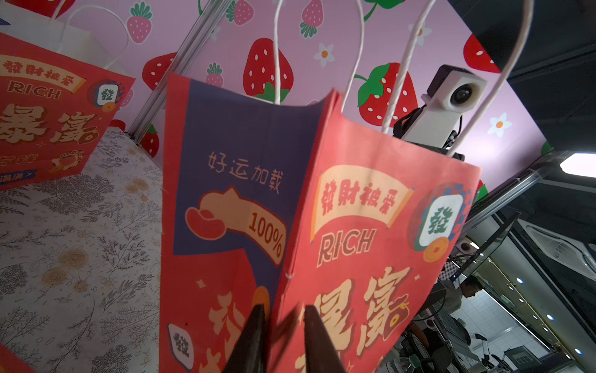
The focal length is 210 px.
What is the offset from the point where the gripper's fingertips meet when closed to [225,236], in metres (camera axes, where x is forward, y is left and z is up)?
(0.013, 0.034, 0.029)

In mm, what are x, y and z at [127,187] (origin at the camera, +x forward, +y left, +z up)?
(571, 448, 16)

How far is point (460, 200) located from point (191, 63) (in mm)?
814

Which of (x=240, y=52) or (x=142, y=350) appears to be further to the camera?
(x=240, y=52)

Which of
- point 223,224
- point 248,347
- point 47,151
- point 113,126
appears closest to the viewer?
point 248,347

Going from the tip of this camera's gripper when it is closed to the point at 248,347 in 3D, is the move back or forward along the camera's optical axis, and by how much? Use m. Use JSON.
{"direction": "back", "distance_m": 0.030}

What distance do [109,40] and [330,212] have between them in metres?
0.701

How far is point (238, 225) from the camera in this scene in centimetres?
10.5

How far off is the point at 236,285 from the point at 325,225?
5.6 cm

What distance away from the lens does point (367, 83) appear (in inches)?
24.35

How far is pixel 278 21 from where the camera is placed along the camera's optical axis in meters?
0.625

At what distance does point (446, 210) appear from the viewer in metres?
0.161

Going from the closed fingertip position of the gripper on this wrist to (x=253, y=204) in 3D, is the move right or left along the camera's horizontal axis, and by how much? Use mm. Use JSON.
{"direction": "left", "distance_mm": 18}

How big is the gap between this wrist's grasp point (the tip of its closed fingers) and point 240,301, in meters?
0.028

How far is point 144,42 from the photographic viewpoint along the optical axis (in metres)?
0.561

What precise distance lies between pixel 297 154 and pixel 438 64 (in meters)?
0.713

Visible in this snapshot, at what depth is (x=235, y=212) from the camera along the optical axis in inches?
4.11

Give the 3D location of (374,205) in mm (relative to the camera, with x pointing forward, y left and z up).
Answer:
(116, -47, -6)

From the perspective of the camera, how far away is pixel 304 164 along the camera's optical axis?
81 mm

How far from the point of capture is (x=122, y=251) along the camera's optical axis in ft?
1.482

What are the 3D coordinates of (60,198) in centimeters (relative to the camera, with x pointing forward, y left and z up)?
(43.0, 47.6, -0.9)

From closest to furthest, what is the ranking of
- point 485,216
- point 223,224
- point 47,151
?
1. point 223,224
2. point 47,151
3. point 485,216

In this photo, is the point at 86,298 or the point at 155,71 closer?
the point at 86,298

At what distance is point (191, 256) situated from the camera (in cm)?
11.6

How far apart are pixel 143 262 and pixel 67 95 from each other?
325 mm

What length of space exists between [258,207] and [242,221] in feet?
0.043
